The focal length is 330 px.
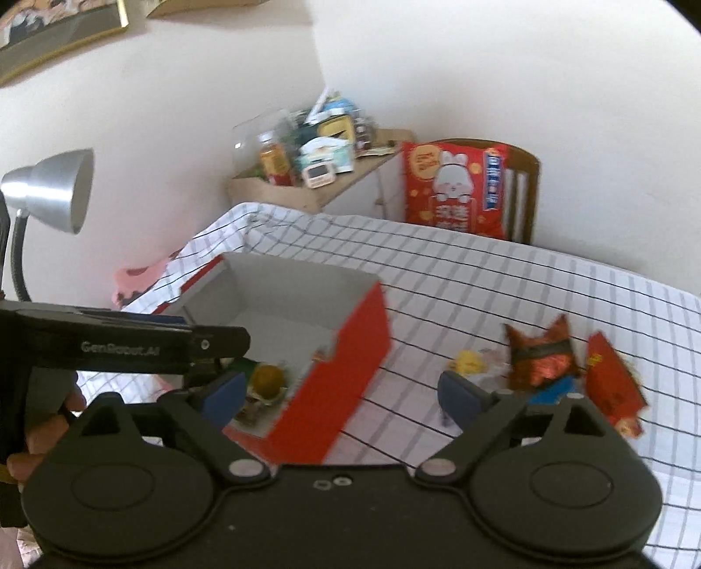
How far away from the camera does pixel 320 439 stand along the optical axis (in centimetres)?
28.9

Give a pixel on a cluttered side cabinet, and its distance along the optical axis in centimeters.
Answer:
(355, 197), 85.4 centimeters

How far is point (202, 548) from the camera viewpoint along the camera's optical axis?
0.113 feet

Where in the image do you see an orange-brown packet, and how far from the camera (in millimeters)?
(540, 352), 287 millimeters

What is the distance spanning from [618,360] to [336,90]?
1.265 meters

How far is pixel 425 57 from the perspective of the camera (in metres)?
0.845

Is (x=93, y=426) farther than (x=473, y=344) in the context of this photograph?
No

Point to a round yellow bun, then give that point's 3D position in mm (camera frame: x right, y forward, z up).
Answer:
(267, 379), at (-88, 362, -94)

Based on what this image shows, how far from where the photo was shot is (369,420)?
0.329 metres

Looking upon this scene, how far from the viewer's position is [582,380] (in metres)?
0.272

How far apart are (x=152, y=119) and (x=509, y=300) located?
0.885 metres

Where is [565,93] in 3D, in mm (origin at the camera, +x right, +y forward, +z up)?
(669, 667, 618)

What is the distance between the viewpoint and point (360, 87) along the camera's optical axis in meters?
1.042

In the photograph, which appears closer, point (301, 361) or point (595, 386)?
point (595, 386)

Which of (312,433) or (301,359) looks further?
(301,359)

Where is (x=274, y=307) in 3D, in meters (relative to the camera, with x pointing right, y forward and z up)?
(-0.104, 0.486, -0.015)

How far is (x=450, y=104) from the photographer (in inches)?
36.24

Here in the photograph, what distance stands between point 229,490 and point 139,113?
893 millimetres

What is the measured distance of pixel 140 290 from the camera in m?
0.653

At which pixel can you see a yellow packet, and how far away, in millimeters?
(468, 362), 307 millimeters

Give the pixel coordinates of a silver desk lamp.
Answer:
(53, 195)

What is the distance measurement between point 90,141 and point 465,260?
850 mm

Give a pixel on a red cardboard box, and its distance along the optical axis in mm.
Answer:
[351, 363], 317 mm
